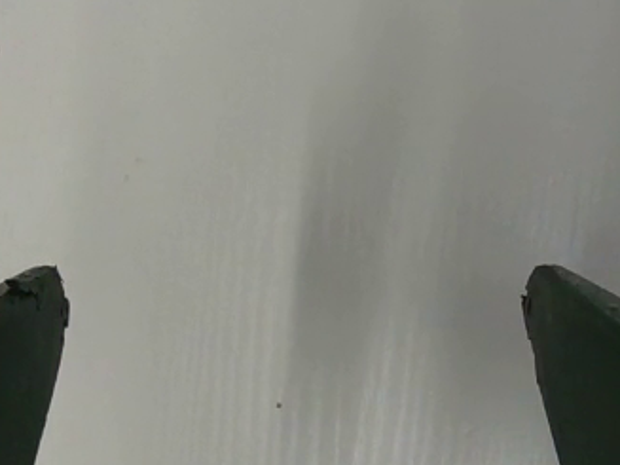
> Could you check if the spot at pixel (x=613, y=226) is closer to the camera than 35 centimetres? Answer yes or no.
yes
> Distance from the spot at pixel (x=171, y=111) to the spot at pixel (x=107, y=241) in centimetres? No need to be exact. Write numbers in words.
five centimetres
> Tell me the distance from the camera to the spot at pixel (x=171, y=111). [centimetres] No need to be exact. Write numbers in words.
twenty-nine centimetres
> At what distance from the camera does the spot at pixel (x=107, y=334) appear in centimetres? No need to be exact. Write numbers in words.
twenty-nine centimetres
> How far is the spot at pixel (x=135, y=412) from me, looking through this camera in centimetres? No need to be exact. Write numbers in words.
twenty-nine centimetres
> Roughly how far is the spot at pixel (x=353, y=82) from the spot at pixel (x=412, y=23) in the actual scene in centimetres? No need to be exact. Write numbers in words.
three centimetres
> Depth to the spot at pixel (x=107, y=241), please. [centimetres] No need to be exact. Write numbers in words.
thirty centimetres
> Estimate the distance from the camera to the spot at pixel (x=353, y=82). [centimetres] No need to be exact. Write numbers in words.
twenty-six centimetres
